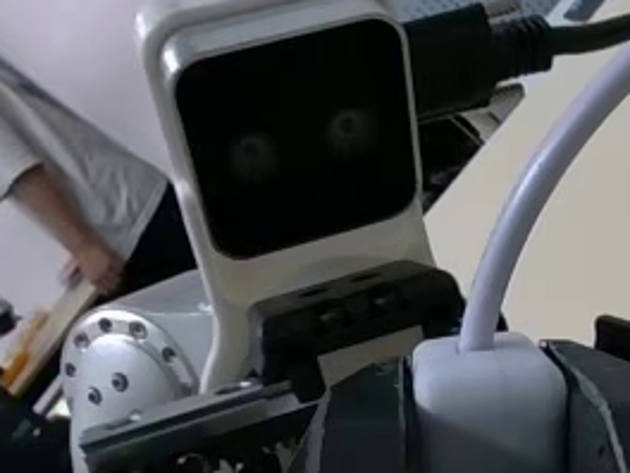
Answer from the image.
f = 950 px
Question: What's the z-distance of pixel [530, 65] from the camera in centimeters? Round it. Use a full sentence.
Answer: The distance between the lens and pixel [530, 65] is 18 cm.

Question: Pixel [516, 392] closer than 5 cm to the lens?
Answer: No

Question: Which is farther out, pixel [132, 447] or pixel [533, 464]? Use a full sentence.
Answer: Between pixel [132, 447] and pixel [533, 464], the greater distance from the camera belongs to pixel [132, 447].

